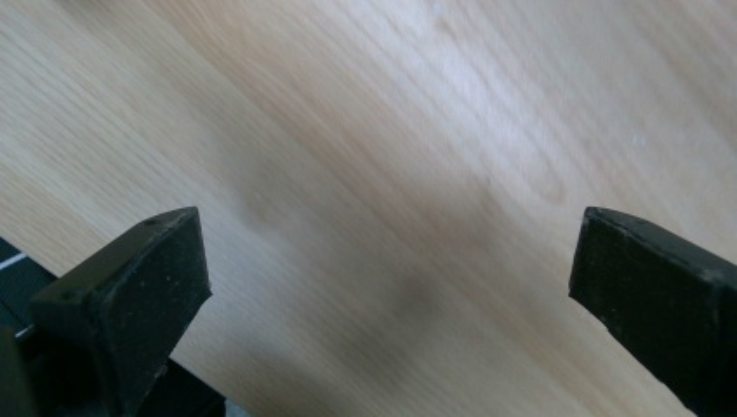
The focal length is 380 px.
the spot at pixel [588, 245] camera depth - 81mm
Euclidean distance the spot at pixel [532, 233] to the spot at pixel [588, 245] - 33mm
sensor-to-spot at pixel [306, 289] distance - 116mm
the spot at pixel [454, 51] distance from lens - 103mm
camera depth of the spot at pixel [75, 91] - 102mm
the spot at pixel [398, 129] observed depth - 106mm
